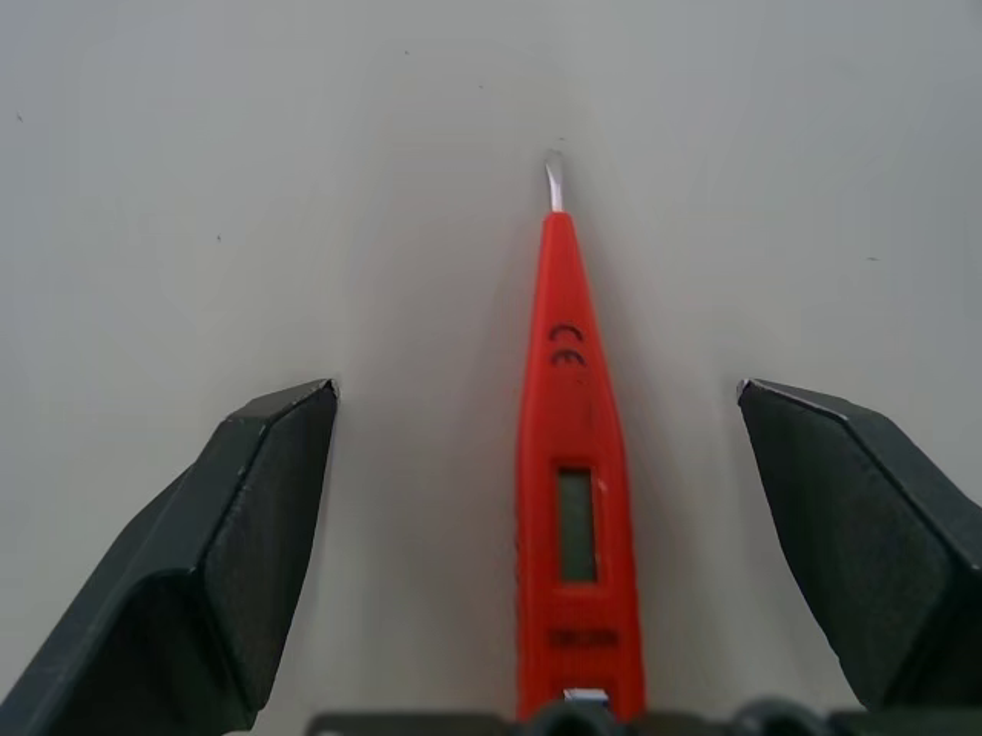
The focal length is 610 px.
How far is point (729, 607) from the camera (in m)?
0.097
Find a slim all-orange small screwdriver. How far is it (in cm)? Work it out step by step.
Pixel: (570, 505)
Endpoints: (519, 436), (622, 435)
Size in pixels = √((622 − 519)² + (436 − 435)²) = 103 px
True size ≈ 1.6 cm
Distance = focal length × true size / size in pixels = 610 × 1.6 / 103 = 9.5 cm
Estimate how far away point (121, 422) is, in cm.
10.4
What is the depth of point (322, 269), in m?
0.117
